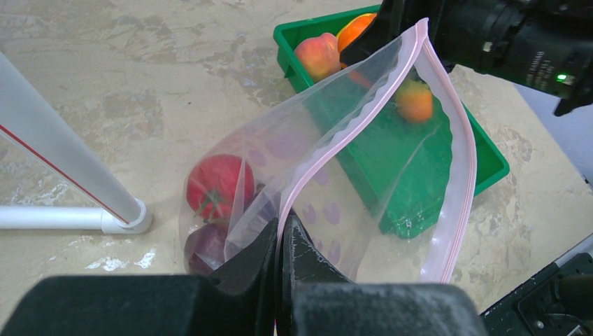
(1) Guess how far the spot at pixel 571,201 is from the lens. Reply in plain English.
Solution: Approximately 56.4 centimeters.
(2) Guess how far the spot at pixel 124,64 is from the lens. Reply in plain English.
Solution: Approximately 44.2 centimeters.
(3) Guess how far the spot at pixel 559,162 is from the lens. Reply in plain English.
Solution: Approximately 59.9 centimeters.
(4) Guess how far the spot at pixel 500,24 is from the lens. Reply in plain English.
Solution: Approximately 22.0 centimeters.
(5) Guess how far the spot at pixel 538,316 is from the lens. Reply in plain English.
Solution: Approximately 44.1 centimeters.
